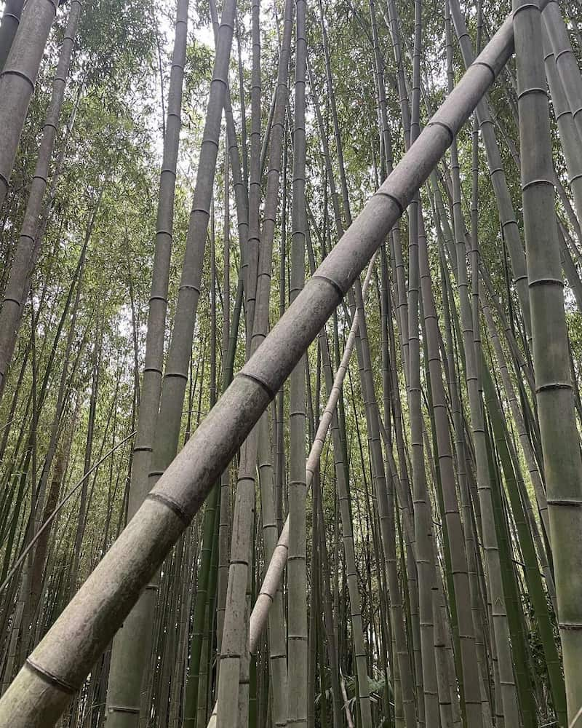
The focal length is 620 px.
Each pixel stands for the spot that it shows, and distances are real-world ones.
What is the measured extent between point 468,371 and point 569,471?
98cm

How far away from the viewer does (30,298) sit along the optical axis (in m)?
3.99

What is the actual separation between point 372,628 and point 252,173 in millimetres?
4860

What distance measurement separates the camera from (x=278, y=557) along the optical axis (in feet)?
4.19

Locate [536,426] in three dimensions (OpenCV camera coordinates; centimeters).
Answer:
(110, 28, 274)

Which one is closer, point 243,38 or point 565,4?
point 565,4

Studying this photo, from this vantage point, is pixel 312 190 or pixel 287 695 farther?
pixel 312 190

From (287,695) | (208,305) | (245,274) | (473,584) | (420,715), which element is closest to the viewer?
(287,695)

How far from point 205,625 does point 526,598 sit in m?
3.10

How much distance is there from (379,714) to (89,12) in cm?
496

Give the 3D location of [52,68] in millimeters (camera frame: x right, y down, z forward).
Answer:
(-1438, -1780, 3703)

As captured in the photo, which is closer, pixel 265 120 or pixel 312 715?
pixel 312 715

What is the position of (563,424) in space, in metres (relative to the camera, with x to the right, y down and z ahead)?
(0.34, 0.07, 0.76)

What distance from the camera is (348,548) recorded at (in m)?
2.22

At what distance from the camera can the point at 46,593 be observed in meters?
6.59

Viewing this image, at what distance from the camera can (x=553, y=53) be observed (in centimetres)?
130

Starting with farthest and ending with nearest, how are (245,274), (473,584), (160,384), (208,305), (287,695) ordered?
(208,305) > (473,584) > (245,274) > (287,695) > (160,384)

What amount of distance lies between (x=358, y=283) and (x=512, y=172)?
201cm

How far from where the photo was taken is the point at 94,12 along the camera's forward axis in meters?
3.69

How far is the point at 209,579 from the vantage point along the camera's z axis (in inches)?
78.6

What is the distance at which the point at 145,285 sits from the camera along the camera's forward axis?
5.01m

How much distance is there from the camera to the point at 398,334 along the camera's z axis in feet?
15.5

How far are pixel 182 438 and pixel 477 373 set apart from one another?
12.7ft
